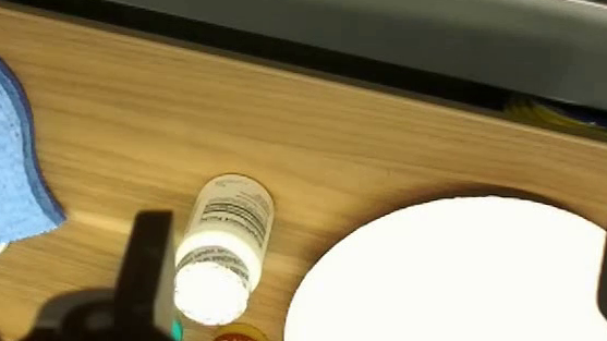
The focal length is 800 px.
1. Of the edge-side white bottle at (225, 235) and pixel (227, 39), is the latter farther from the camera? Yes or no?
yes
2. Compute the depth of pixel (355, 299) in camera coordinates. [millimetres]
497
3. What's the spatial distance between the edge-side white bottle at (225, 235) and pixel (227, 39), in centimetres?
100.3
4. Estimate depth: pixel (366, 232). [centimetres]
45.0
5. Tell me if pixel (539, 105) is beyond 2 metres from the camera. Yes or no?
no
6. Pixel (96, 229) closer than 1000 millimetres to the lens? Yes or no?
yes
